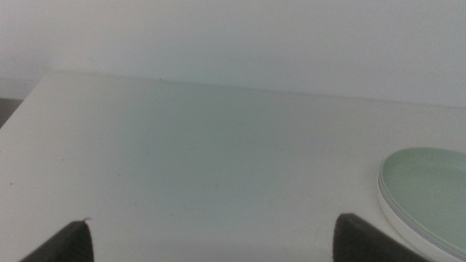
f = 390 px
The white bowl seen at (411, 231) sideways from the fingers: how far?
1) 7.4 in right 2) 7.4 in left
1
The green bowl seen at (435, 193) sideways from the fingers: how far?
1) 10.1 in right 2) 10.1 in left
1
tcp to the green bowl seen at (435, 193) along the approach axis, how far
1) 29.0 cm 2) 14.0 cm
1
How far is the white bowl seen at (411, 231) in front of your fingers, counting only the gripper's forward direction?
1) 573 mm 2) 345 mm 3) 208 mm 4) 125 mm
3
